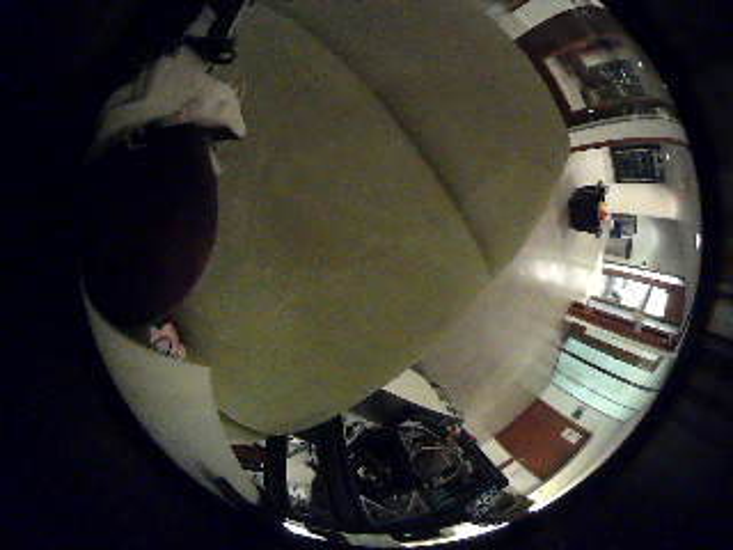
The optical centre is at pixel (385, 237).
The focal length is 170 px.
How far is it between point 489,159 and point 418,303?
0.21 m

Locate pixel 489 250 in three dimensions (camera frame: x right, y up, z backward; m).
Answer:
(0.140, -0.023, -0.221)

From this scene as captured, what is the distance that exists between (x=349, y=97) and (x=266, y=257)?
0.18 metres

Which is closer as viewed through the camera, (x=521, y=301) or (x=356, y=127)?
(x=356, y=127)

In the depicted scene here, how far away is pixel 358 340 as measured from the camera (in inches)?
6.72

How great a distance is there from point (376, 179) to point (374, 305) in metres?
0.13

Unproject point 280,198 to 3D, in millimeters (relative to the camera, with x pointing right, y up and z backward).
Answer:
(-99, 33, -138)

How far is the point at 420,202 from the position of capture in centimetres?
17.9

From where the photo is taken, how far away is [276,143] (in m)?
0.13

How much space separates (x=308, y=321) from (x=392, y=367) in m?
0.13

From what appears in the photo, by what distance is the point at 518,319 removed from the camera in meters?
1.01

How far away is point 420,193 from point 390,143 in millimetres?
61

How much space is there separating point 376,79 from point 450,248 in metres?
0.22

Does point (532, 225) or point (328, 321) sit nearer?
point (328, 321)

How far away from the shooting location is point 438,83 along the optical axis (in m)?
0.17

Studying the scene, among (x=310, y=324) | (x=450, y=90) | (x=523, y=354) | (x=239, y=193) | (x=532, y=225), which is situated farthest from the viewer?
(x=523, y=354)

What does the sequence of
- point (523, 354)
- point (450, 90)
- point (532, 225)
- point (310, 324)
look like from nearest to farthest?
point (310, 324) → point (450, 90) → point (532, 225) → point (523, 354)

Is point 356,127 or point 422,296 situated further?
point 422,296

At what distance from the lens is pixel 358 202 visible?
15.9 cm

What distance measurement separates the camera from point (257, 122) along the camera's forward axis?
0.401 feet

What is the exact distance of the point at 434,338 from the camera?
20.7 cm

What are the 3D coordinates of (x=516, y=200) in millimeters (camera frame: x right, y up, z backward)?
(199, 54, -229)

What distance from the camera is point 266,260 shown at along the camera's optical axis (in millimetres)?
138
